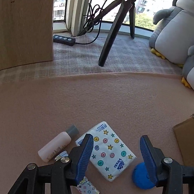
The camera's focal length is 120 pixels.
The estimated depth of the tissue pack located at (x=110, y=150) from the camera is 14.8 centimeters.
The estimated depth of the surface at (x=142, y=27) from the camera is 37.1 centimeters.
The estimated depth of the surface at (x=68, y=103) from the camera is 20.6 centimeters.
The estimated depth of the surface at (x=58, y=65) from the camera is 24.7 centimeters.
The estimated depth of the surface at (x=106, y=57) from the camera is 25.8 centimeters.
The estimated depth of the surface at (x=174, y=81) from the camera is 28.5 centimeters.
